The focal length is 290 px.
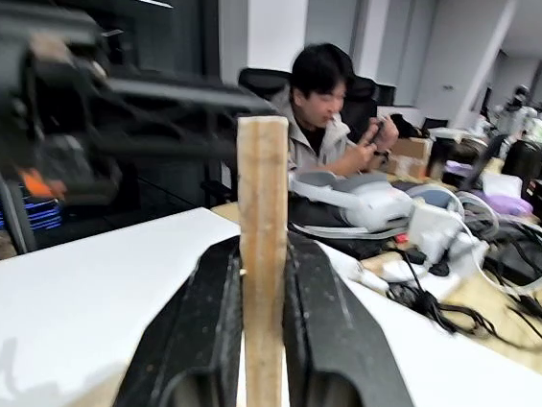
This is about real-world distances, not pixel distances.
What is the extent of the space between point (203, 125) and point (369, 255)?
529 millimetres

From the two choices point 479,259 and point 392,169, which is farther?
point 392,169

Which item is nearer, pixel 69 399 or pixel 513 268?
pixel 69 399

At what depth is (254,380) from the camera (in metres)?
0.09

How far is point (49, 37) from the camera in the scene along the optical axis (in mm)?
94

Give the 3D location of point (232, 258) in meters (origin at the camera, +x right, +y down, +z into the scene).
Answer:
(-0.011, 0.015, 0.080)

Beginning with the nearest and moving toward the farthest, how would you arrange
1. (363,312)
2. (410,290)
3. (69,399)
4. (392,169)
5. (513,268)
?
(363,312) < (69,399) < (410,290) < (513,268) < (392,169)

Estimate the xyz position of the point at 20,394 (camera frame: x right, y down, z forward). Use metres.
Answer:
(-0.236, 0.179, 0.253)

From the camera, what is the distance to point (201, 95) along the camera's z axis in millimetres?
104

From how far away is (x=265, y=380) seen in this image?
9.1 centimetres

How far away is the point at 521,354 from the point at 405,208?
30.9 cm

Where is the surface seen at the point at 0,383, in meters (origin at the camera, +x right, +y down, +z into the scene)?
(-0.263, 0.174, 0.260)

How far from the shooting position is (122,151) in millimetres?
96

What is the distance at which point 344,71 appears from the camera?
91.7cm

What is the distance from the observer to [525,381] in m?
0.32

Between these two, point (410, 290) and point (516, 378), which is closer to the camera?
point (516, 378)

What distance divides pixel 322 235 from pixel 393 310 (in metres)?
0.21

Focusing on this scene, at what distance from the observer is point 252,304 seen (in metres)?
0.08

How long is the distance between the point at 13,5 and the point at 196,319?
4.89 inches

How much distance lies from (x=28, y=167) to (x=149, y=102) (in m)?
0.04

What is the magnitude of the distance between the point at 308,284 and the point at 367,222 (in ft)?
1.79

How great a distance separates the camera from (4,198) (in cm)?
119.6

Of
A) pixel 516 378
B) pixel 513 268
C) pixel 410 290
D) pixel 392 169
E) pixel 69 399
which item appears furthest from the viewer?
pixel 392 169
